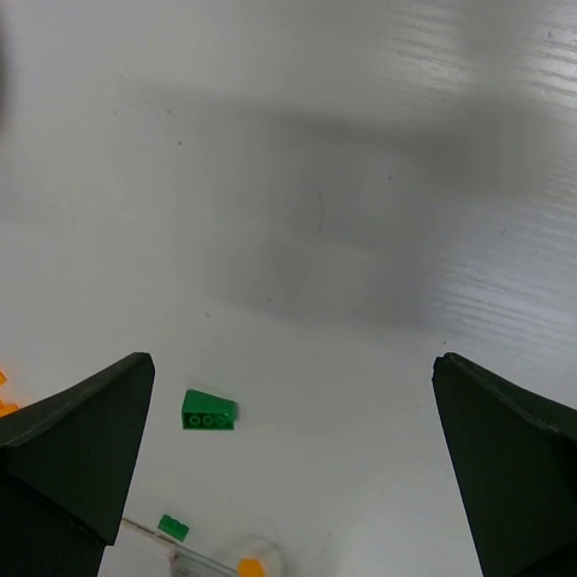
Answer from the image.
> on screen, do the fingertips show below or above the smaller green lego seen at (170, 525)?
above
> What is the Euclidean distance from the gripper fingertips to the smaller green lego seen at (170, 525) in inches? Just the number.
11.8
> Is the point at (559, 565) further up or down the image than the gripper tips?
down
